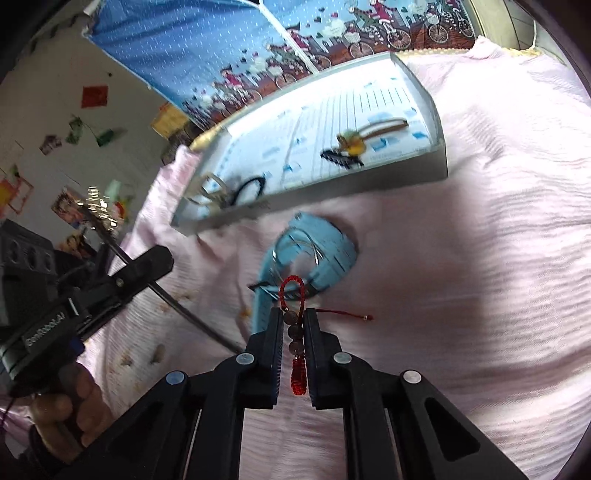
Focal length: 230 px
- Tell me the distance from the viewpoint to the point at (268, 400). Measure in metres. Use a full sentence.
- The z-distance from the camera to the point at (268, 400) is 0.064 metres.
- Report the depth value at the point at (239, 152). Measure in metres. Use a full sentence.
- The range from the camera to the point at (239, 152) is 0.337 metres.
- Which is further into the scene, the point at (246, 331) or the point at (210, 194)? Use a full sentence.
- Of the point at (246, 331) and the point at (210, 194), the one with the larger depth is the point at (210, 194).
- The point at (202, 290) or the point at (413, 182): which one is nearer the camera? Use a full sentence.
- Of the point at (202, 290) and the point at (413, 182), nearest the camera position is the point at (413, 182).
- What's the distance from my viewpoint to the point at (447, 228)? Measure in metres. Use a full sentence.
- The camera sees the point at (447, 228) at a depth of 0.117 metres.
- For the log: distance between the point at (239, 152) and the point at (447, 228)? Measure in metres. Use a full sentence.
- The vector from the point at (239, 152) to the point at (447, 228) has a length of 0.325 metres.
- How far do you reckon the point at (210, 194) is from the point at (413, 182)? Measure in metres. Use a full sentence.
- From the point at (210, 194) to the point at (413, 182) it is 0.220 metres.
